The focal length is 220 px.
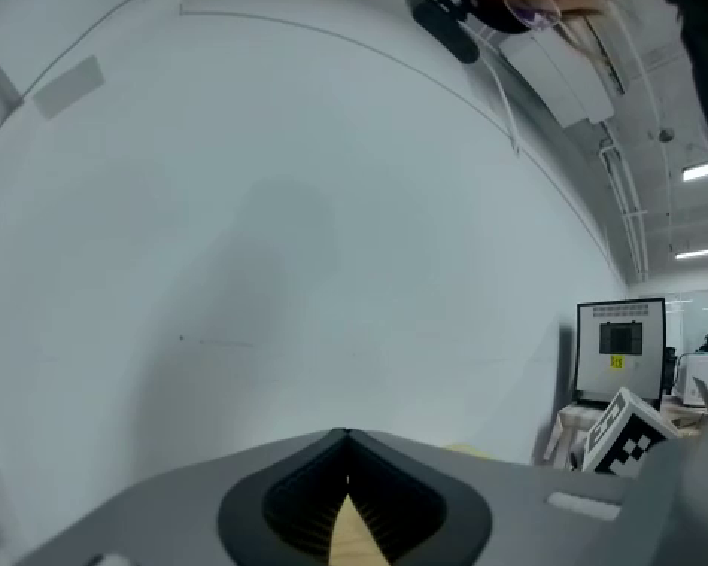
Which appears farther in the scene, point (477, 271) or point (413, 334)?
point (477, 271)

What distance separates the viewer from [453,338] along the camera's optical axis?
0.561m

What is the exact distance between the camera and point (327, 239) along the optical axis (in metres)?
0.474

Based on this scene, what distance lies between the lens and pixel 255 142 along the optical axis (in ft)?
1.490

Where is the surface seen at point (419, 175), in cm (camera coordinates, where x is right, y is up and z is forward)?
(18.8, 31.5, 62.5)

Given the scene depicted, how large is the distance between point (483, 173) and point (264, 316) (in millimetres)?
911

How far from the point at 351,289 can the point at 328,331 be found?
0.100m

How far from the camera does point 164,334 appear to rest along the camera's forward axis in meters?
0.316

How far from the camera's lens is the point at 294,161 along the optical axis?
1.575 ft

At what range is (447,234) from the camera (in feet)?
2.040

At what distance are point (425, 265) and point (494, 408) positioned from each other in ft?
1.707

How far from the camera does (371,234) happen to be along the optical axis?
519mm

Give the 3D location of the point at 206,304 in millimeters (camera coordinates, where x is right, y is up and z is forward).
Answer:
(-265, -32, 357)

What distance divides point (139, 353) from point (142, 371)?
3.3 cm

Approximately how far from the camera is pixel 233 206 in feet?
1.345

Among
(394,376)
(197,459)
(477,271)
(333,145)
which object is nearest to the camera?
(197,459)

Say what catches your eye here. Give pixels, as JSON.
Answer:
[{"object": "monitor", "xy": [620, 350]}]

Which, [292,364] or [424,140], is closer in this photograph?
[292,364]
